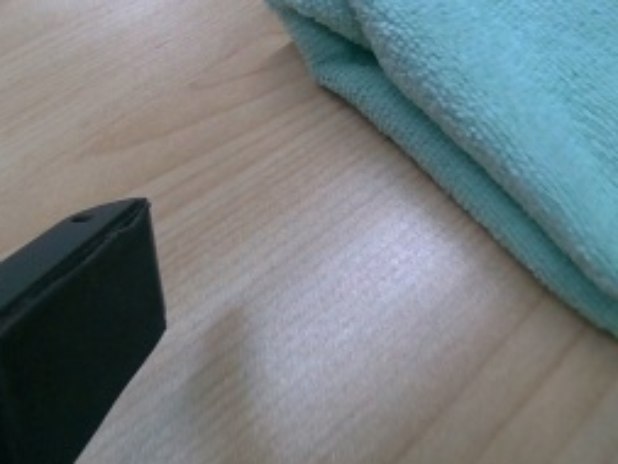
The folded cloth @ (589, 79) is at a depth of 11.0 cm.
Between the surface at (89, 42) and the surface at (52, 365), the one that lies farther from the camera is the surface at (89, 42).
Looking at the surface at (69, 3) and the surface at (521, 89), the camera sits closer to the surface at (521, 89).
The surface at (399, 135) is at a depth of 12.9 cm.
The surface at (301, 252) appears at a camera distance of 12.6 cm.
The estimated depth of the surface at (309, 28) from the camera is 13.8 cm.
